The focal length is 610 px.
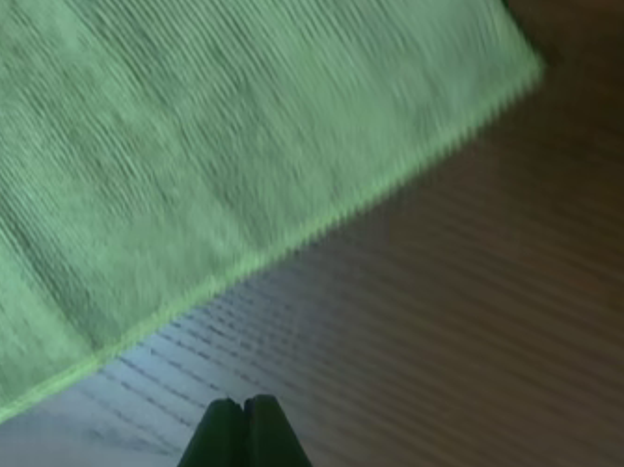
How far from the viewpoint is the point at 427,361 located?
187 millimetres

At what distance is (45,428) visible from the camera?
0.696 ft

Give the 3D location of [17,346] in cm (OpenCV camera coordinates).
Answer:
(-10.4, 4.0, 20.3)

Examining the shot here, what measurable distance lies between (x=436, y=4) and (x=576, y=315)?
93mm

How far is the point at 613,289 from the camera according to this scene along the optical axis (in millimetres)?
175

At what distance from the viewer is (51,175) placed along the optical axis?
7.18 inches

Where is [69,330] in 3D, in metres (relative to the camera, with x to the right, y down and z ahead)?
(-0.082, 0.033, 0.198)

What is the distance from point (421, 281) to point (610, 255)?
0.161ft

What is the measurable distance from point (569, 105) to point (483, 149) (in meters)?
0.023

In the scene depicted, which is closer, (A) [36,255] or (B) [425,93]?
(B) [425,93]

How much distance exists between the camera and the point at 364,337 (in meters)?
0.187

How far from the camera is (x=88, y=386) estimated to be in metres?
0.205

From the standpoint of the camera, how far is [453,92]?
0.163m

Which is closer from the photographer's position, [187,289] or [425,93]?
[425,93]

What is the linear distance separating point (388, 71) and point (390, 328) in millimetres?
75

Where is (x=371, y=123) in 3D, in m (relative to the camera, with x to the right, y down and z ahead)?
(0.016, -0.030, 0.167)

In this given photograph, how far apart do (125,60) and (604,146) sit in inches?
5.19

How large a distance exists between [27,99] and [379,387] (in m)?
0.141

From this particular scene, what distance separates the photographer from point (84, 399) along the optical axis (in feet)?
0.677

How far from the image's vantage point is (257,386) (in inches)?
7.73
